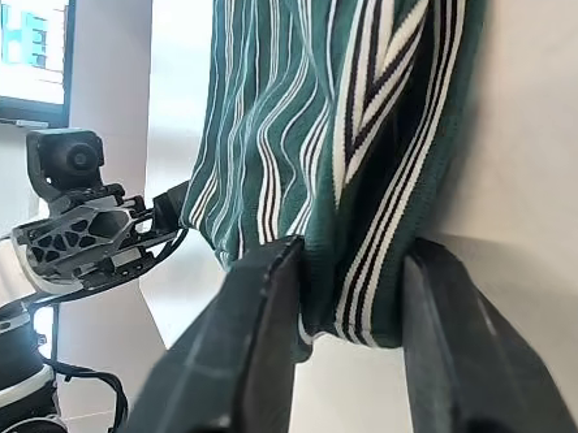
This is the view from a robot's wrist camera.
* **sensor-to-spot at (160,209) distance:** 0.321 m
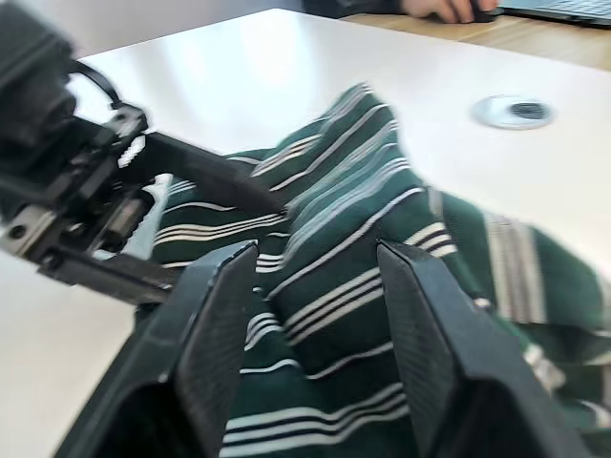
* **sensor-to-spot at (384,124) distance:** 0.153 m
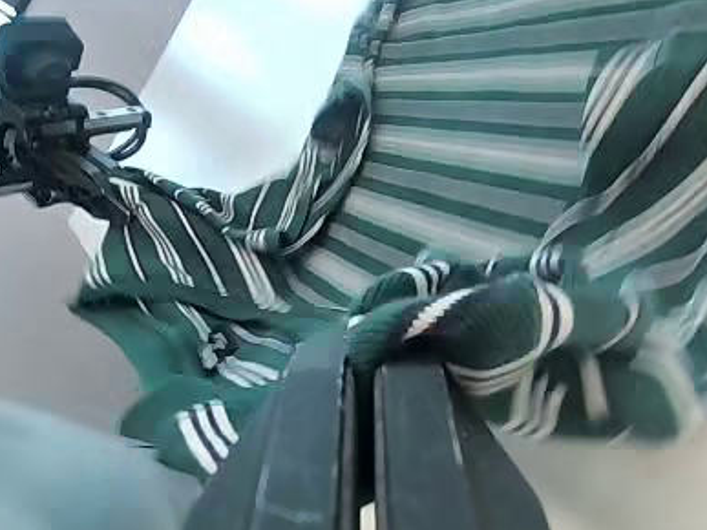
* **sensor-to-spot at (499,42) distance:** 0.272 m
